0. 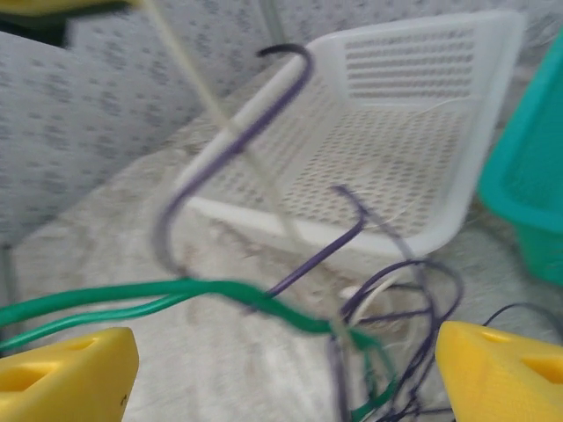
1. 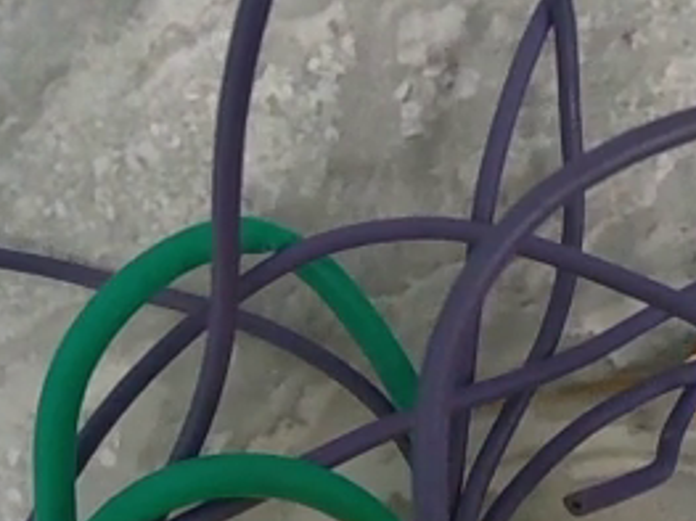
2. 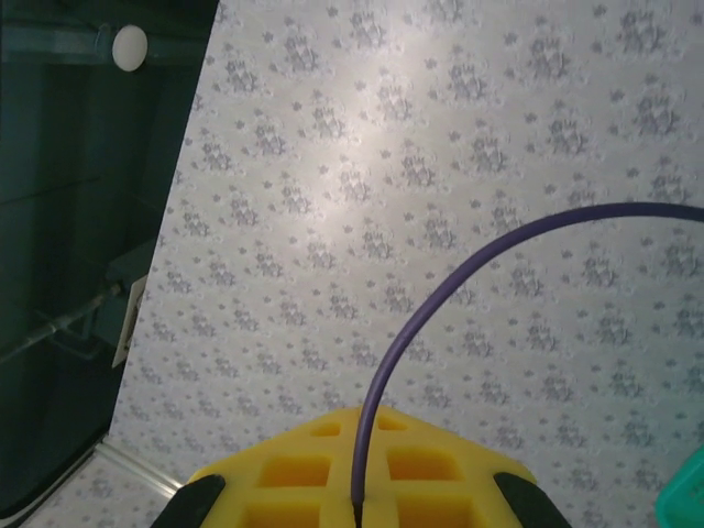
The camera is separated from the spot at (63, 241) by 3117 millimetres.
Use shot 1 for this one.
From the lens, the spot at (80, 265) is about 98 millimetres away.
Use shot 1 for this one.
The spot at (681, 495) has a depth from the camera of 96 millimetres.
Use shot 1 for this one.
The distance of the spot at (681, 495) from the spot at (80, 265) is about 61 millimetres.
